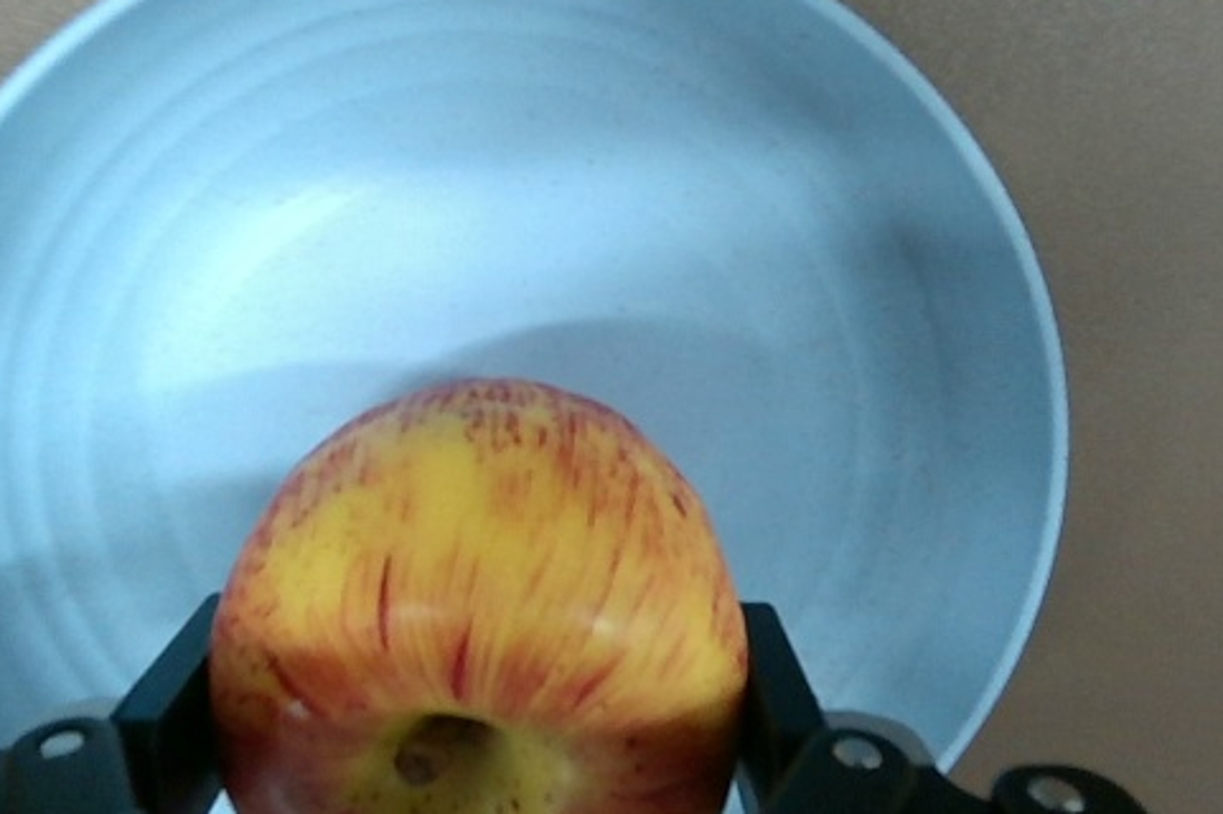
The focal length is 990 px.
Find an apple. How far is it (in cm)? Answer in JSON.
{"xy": [479, 639], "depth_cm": 10.8}
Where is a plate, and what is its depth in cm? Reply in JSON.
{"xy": [387, 143], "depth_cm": 16.4}
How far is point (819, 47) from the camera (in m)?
0.151
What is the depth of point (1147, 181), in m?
0.183
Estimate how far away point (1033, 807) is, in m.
0.100
